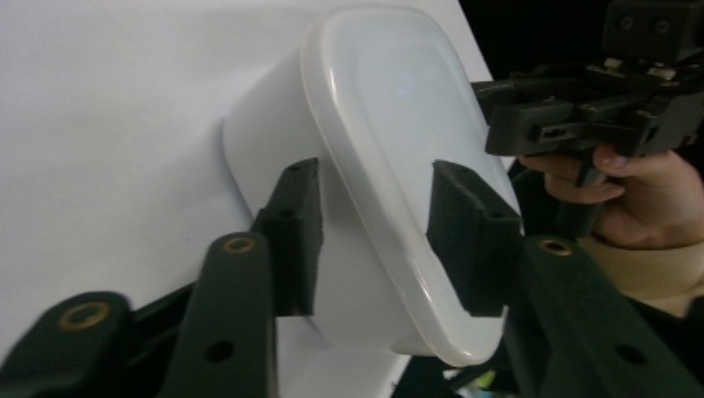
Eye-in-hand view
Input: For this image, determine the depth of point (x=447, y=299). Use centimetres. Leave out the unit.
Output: 10.3
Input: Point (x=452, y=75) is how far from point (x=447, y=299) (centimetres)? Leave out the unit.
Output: 10.6
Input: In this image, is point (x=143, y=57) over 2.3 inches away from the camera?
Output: Yes.
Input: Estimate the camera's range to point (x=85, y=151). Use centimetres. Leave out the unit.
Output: 10.4
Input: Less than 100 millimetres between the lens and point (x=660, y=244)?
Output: No.
